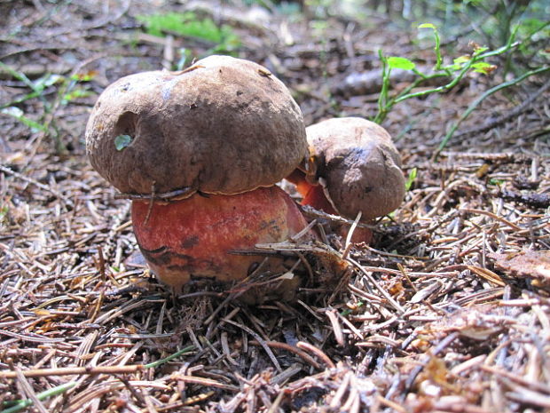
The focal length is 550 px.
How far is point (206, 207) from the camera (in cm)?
24.2
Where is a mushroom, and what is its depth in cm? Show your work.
Pixel: (201, 164)
Edge pixels: (168, 72), (242, 278)
Span in pixels = √((242 - 168)² + (278 - 72)²) = 219 px
Real span ≈ 9.1 cm
Distance from the camera = focal length × real span / span in pixels = 550 × 9.1 / 219 = 22.9 cm
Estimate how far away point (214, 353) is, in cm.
22.1
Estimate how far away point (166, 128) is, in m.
0.220
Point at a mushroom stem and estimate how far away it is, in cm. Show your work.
Pixel: (214, 234)
Edge pixels: (139, 245), (304, 220)
Span in pixels = √((304 - 139)² + (245 - 220)²) = 167 px
Real span ≈ 7.4 cm
Distance from the camera = focal length × real span / span in pixels = 550 × 7.4 / 167 = 24.4 cm
